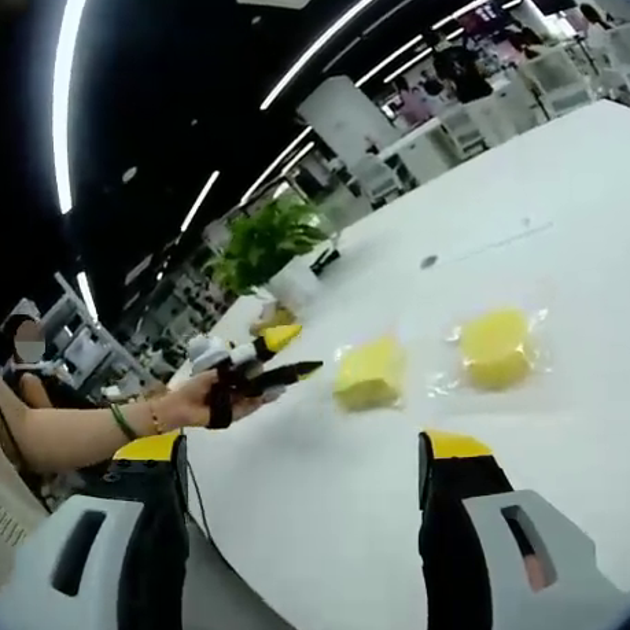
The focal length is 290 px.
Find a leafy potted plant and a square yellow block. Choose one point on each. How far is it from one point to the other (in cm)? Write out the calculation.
Leafy potted plant: at (269, 238), depth ≈ 78.9 cm
Square yellow block: at (371, 368), depth ≈ 35.0 cm
Gap in the image plane ≈ 32.3 cm
Depth gap = 78.9 - 35.0 = 43.9 cm
Straight-line distance = √(gap in the image plane² + depth gap²) = √(32.3² + 43.9²) = 54.5 cm
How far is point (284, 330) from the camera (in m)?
0.373
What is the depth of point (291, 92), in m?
4.260
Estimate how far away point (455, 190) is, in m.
0.693
